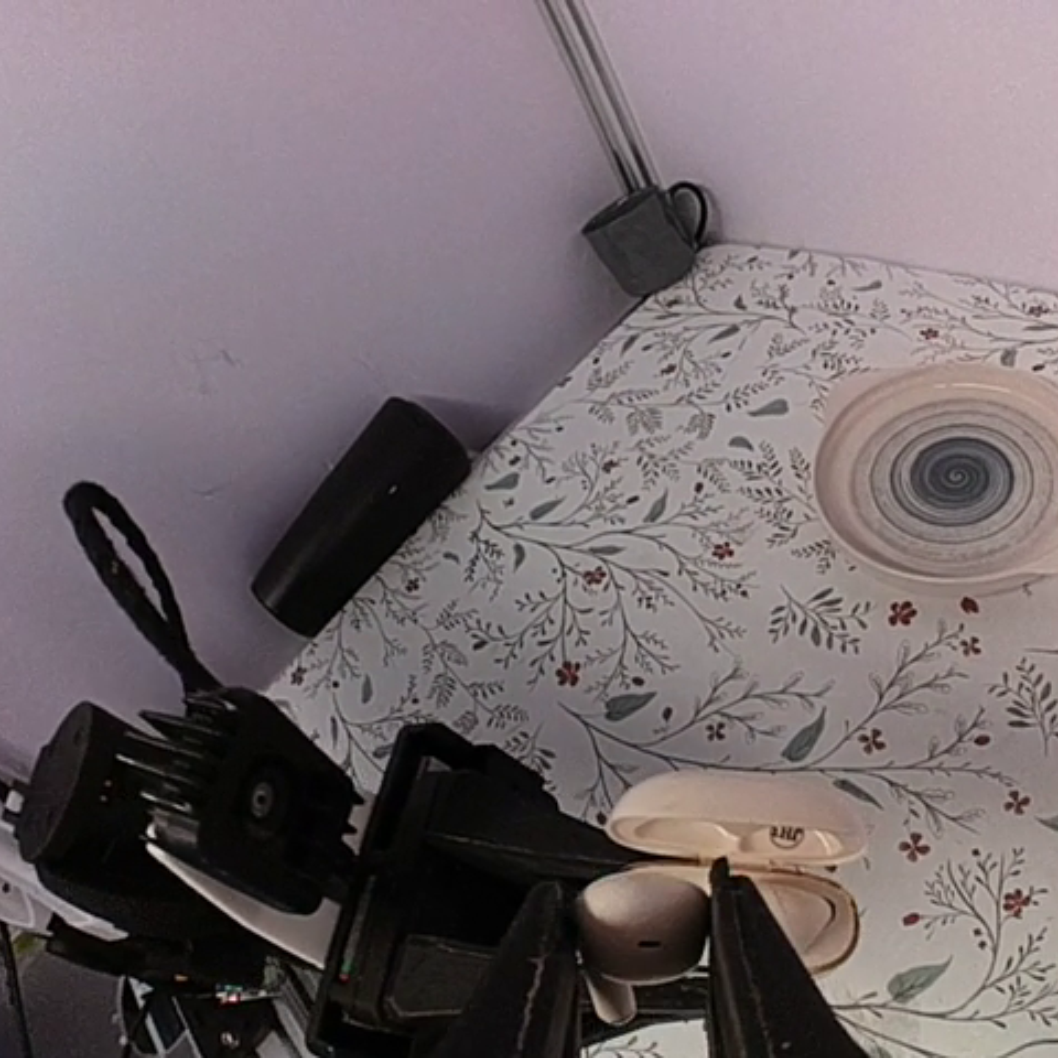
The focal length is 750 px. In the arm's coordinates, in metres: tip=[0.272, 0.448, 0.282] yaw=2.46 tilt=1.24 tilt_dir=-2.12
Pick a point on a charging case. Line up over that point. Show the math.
Charging case: pixel (783, 827)
Where the gripper would land: (640, 909)
Error right in the picture: about 0.014 m
Error up in the picture: about 0.024 m
Picture right, in the arm's axes = (cos(yaw), sin(yaw)) = (cos(2.46), sin(2.46)) = (-0.777, 0.630)
Picture up, in the arm's axes = (-sin(yaw), cos(yaw)) = (-0.630, -0.777)
Move = error right * picture right + error up * picture up = 0.014 * (-0.777, 0.630) + 0.024 * (-0.630, -0.777) = (-0.026, -0.010) m
New position = tip + move = (0.272, 0.448) + (-0.026, -0.010) = (0.246, 0.438) m
Distance to move = sqrt((-0.026)^2 + (-0.010)^2) = 0.028 m
Lined up already (within 0.02 m)? 0.028 >= 0.02, so no
